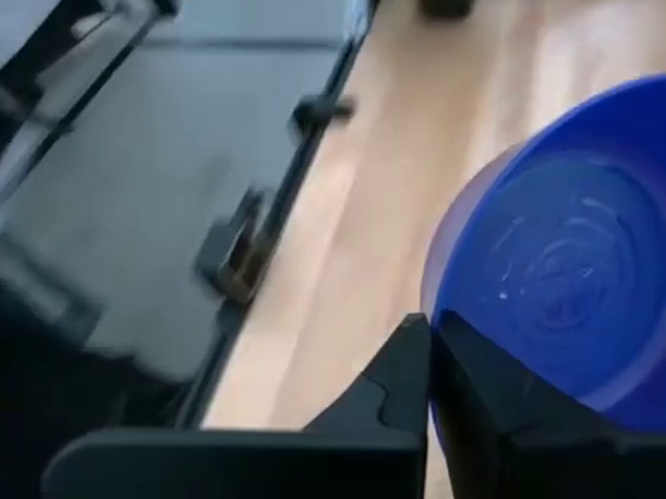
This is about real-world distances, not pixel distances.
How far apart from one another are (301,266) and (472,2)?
1.155 ft

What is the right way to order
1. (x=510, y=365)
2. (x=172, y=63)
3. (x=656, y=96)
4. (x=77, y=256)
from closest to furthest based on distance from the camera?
(x=510, y=365) → (x=656, y=96) → (x=77, y=256) → (x=172, y=63)

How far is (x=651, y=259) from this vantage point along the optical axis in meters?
0.143

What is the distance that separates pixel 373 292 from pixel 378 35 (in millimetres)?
321

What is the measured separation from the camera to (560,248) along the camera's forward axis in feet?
0.452

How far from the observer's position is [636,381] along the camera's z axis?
148 millimetres

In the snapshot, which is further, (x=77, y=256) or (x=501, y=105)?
(x=77, y=256)

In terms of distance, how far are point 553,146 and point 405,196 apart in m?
0.269

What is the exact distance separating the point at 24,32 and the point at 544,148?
2777 mm

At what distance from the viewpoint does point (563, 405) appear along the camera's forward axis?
0.062 m

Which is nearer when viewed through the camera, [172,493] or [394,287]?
[172,493]

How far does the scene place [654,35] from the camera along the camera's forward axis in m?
0.431

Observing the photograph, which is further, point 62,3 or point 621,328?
point 62,3

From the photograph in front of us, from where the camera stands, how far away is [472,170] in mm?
394

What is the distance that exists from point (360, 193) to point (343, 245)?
2.11 inches

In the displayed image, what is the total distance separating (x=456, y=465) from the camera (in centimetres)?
8.3

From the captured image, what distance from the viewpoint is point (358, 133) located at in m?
0.453

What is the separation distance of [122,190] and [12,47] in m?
0.995

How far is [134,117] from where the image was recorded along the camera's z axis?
2.138 meters

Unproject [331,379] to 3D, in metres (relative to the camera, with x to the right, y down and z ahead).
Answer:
(0.000, 0.087, 0.328)

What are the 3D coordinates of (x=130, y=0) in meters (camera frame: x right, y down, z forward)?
(-1.112, -1.372, 2.774)

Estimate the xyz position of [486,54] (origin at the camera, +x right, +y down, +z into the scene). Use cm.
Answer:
(15.3, -19.4, 47.2)

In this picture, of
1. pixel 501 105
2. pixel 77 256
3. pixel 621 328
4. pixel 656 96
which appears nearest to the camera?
pixel 656 96
